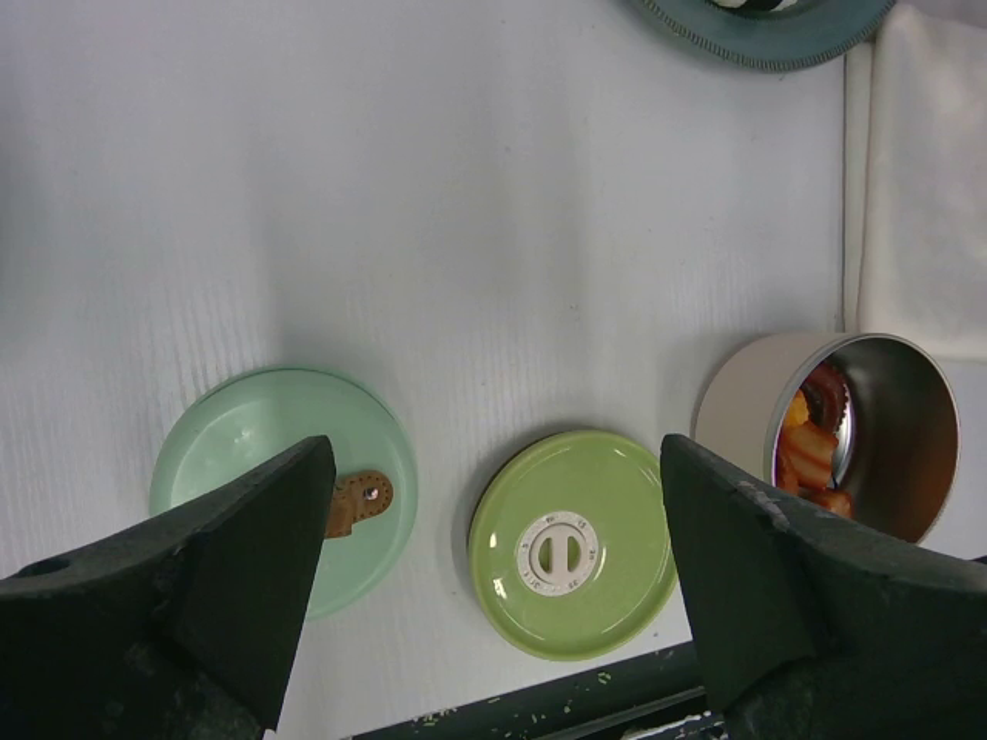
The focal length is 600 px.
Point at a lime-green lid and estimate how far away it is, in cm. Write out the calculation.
Pixel: (571, 548)
Edge pixels: (552, 438), (586, 658)
Size in pixels = √((586 − 552)² + (658 − 438)²) = 223 px
Real size ≈ 11.3 cm
Depth = focal length × real size / size in pixels = 600 × 11.3 / 223 = 30.4 cm
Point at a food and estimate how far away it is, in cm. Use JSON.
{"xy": [807, 440], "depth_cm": 31.1}
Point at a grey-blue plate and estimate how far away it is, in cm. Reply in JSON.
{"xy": [813, 31], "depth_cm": 30.8}
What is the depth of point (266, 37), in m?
0.247
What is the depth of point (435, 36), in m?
0.267
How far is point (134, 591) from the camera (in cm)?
7.0
